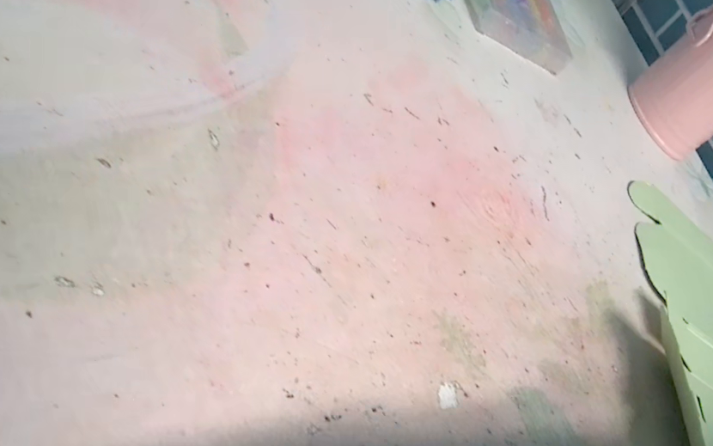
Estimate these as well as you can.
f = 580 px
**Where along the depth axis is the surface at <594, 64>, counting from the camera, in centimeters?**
60.1

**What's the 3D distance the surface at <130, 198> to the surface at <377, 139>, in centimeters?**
14.2

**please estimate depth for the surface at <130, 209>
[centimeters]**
21.1

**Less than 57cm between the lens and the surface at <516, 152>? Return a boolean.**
true

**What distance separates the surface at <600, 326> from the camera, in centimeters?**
34.7

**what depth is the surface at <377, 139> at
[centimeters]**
32.0

